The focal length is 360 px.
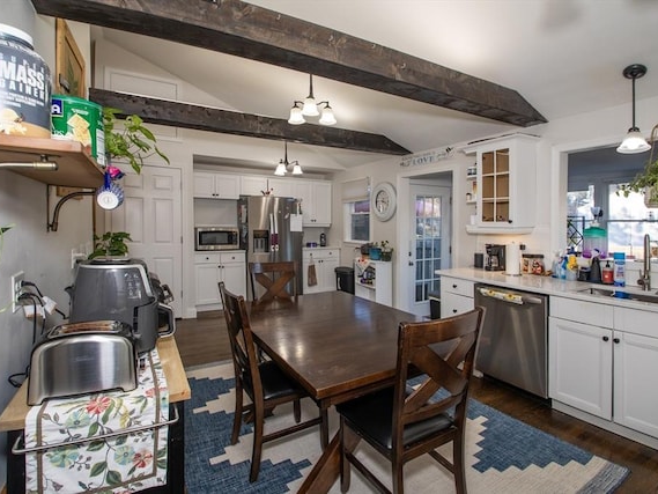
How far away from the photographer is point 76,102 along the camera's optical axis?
3.48ft

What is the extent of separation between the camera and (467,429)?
233 centimetres

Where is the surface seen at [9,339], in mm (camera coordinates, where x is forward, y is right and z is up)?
(1142, -992, -288)

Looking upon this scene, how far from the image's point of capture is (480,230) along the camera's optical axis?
11.5ft

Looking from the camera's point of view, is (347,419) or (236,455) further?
(236,455)

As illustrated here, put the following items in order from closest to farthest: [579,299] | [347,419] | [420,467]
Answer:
[347,419] < [420,467] < [579,299]

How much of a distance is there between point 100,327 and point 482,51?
2.84 metres

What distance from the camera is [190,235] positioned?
5.11 meters

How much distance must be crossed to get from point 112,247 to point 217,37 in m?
1.78

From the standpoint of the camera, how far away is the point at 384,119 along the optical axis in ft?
13.8

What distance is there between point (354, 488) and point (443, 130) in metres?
3.52

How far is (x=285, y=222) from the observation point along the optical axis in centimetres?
577

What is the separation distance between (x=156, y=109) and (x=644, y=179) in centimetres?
431

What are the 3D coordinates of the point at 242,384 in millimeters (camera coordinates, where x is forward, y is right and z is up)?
(2138, -511, -813)

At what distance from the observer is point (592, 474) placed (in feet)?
6.22

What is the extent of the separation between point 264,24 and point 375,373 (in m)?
1.85

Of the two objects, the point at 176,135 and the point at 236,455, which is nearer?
the point at 236,455

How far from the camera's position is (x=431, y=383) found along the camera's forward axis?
143cm

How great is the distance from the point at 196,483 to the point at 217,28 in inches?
90.8

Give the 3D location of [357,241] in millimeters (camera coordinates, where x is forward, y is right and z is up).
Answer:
(5956, 481, 95)

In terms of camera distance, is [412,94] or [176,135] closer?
[412,94]

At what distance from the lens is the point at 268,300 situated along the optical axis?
9.16 feet

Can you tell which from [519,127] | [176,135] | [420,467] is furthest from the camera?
[176,135]
